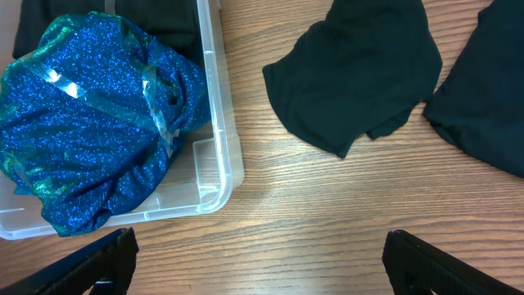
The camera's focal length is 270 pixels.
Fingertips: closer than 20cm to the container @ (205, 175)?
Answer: No.
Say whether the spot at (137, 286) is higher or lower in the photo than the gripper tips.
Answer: Lower.
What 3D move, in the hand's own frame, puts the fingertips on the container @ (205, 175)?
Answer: Left: 8.1cm / down: 12.8cm / forward: 26.1cm.
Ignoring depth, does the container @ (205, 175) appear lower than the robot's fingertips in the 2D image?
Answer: No.
